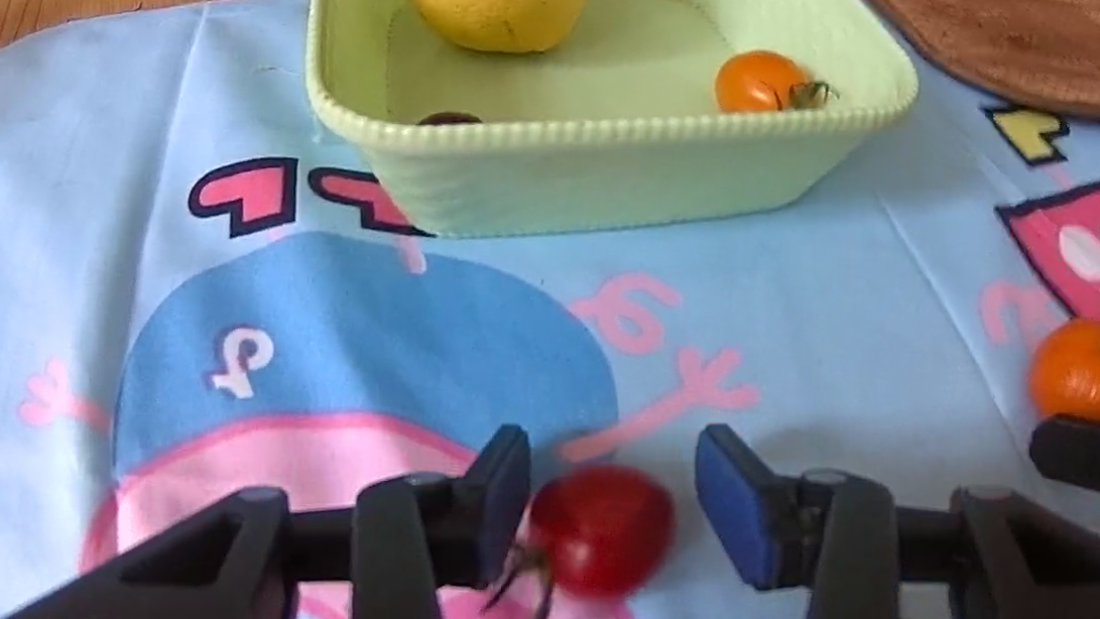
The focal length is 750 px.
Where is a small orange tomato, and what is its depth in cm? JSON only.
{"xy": [760, 81], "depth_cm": 24.0}
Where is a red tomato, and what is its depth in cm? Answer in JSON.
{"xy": [602, 529], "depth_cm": 14.1}
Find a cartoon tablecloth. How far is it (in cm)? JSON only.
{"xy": [103, 302], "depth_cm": 17.6}
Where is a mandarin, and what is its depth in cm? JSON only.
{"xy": [1088, 370], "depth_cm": 18.1}
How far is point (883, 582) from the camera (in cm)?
7.3
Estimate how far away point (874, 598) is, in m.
0.070
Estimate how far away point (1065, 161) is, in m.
0.294
